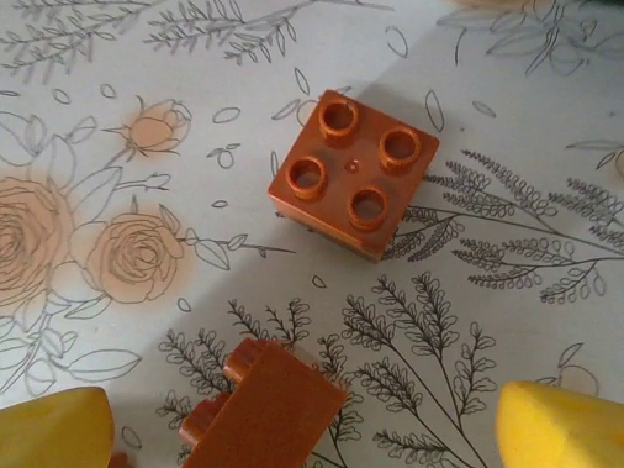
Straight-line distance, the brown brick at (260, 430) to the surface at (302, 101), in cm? 9.1 cm
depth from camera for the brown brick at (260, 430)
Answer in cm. 9.4 cm
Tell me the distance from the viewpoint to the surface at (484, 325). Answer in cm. 12.5 cm
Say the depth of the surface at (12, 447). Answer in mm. 67 mm
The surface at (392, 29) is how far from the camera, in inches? 5.7 in
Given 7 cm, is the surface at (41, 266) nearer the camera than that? No
